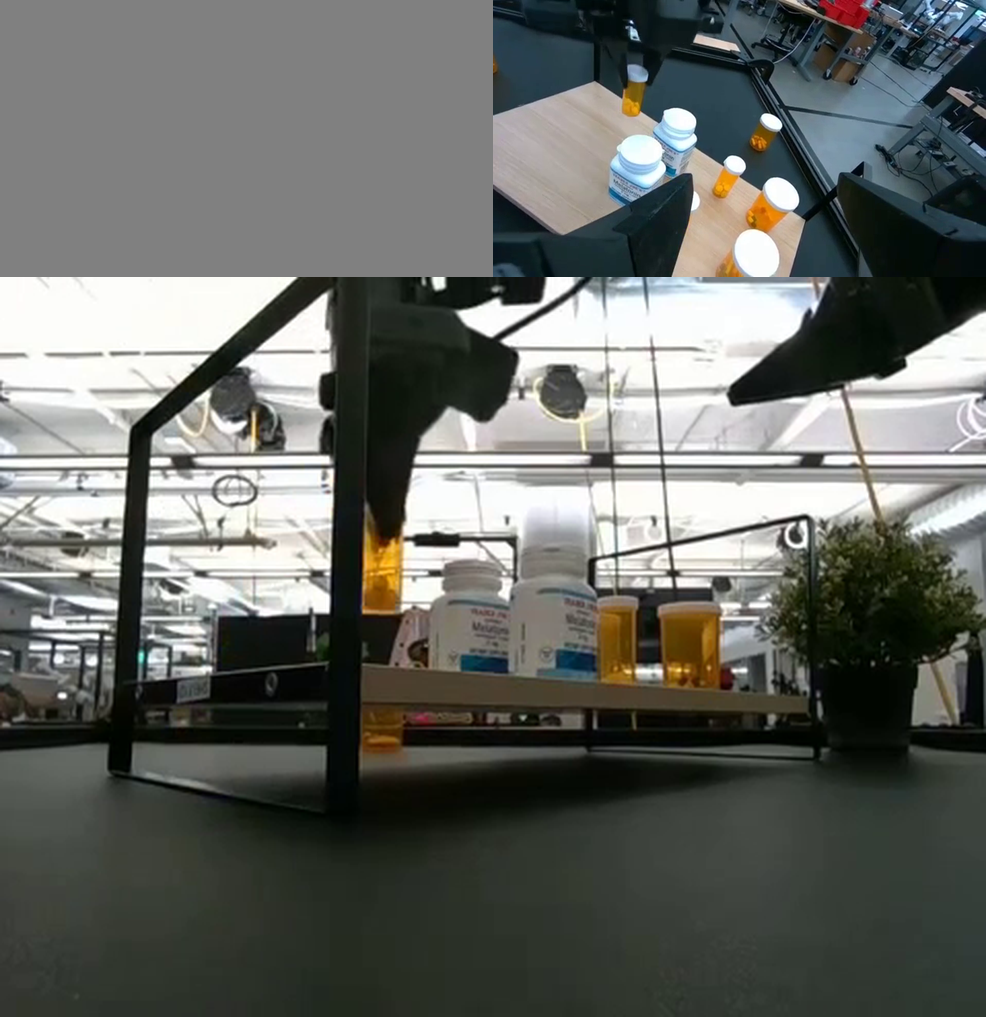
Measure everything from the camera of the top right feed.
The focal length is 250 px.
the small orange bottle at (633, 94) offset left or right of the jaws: left by 14.0 centimetres
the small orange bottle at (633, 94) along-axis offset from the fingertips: 20.2 centimetres
